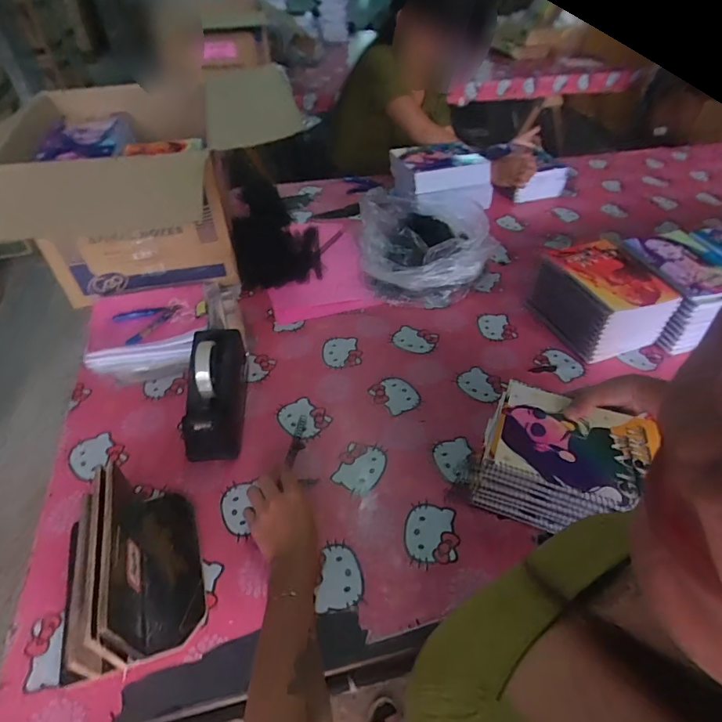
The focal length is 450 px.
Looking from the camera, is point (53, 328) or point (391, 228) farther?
point (53, 328)

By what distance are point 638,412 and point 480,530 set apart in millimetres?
277

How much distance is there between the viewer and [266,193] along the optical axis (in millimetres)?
1315

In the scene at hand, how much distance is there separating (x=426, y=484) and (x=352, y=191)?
101.1 centimetres

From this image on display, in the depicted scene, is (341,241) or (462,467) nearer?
(462,467)

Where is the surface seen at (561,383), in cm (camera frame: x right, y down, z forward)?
(37.2, 4.1, 83.1)

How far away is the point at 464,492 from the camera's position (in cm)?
66.3

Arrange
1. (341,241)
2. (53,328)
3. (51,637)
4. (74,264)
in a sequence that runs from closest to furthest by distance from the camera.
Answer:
(51,637) < (74,264) < (341,241) < (53,328)

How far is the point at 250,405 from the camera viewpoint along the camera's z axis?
2.586ft

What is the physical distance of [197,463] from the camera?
68.1 centimetres

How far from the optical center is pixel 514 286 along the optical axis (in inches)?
41.42

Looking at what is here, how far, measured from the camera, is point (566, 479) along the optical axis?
1.783ft

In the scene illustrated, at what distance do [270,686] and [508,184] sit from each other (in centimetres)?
137.6

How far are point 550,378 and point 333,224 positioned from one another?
72.5 centimetres

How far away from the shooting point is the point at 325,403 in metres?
0.78

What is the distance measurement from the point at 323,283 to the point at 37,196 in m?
0.54

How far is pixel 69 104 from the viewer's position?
3.333ft

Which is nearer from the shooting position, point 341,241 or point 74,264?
point 74,264

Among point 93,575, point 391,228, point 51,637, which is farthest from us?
point 391,228

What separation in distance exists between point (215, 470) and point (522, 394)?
46.8 cm

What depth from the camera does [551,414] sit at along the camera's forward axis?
62.0 centimetres

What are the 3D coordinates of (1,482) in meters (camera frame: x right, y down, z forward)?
(-1.286, 0.435, 1.604)

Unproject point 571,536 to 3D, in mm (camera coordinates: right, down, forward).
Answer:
(147, 122, 314)
